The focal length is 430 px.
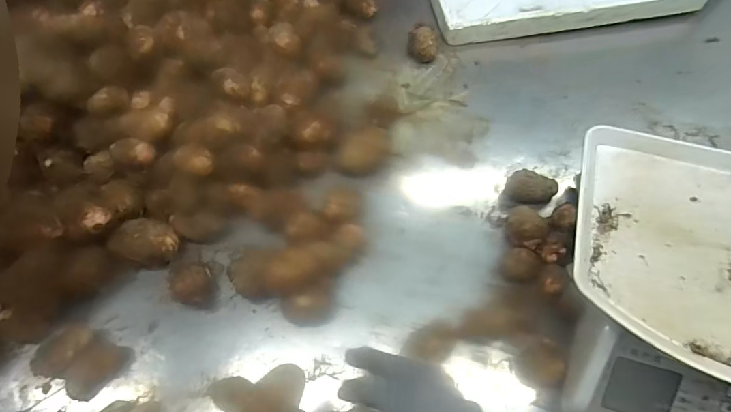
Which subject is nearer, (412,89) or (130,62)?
(130,62)

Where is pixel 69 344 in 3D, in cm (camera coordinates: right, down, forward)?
(-32.7, 15.2, 47.3)

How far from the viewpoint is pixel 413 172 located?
23.07 inches

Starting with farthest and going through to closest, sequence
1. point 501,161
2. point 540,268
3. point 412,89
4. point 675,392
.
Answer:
point 412,89 > point 501,161 > point 540,268 > point 675,392

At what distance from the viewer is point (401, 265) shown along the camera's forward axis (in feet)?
1.746

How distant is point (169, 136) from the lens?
0.542 metres

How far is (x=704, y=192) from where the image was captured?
1.415 feet

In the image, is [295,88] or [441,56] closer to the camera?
[295,88]

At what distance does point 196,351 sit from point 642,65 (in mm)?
790

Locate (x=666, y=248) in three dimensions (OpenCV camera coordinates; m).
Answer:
(0.288, 0.041, 0.411)

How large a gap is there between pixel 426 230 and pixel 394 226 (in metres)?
0.041

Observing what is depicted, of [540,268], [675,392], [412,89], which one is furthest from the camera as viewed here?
[412,89]

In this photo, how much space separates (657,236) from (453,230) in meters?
0.214

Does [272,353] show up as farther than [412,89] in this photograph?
No

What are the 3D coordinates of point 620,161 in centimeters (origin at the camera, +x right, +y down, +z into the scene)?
(27.0, -4.7, 45.5)

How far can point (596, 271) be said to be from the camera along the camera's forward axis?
40.1 centimetres

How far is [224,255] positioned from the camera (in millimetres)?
550

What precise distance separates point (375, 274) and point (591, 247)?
239 mm

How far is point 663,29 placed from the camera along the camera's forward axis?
740 millimetres

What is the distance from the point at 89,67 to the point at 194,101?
0.120 m

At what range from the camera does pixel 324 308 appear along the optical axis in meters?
0.507

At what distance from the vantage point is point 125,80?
544 millimetres

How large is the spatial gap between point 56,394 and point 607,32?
0.934 meters
